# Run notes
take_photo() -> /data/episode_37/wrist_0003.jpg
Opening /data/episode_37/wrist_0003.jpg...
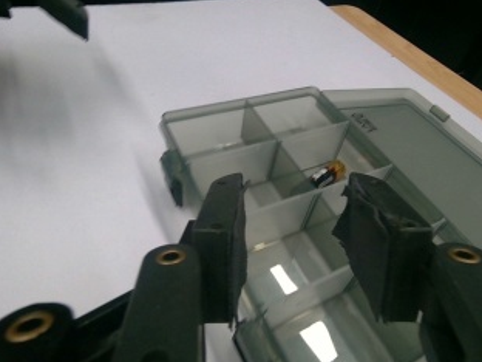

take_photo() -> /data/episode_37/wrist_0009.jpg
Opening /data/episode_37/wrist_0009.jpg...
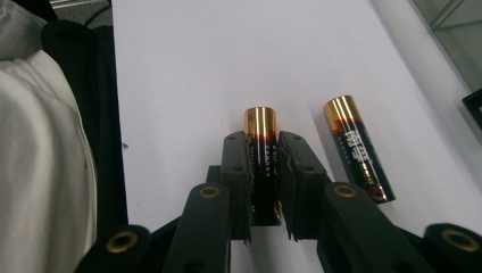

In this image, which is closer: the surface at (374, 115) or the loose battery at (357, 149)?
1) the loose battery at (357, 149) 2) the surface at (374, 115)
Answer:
1)
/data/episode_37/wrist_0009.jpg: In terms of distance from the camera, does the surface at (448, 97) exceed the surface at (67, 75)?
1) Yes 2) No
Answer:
2)
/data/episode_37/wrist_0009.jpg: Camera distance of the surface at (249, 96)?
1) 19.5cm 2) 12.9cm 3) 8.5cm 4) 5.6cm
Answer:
2)
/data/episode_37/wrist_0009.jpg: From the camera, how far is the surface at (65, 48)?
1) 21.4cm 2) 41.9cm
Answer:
1)
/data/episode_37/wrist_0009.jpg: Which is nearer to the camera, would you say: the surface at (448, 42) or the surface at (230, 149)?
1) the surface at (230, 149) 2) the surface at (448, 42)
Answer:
1)
